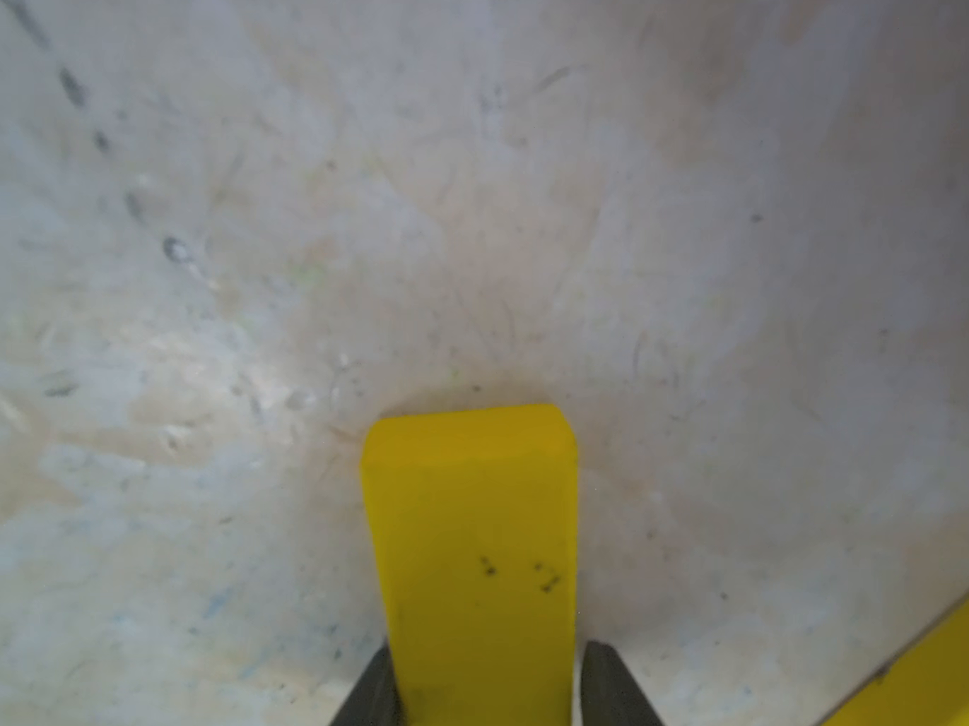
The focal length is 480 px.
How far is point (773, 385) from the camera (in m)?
0.08
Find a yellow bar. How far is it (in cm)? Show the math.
Pixel: (464, 611)
Endpoints: (383, 597), (575, 594)
Size in pixels = sqrt((575 - 383)^2 + (597 - 594)^2) = 192 px
True size ≈ 2.9 cm
Depth = focal length * true size / size in pixels = 480 * 2.9 / 192 = 7.2 cm
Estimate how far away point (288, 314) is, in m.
0.07
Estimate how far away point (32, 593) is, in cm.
7.7
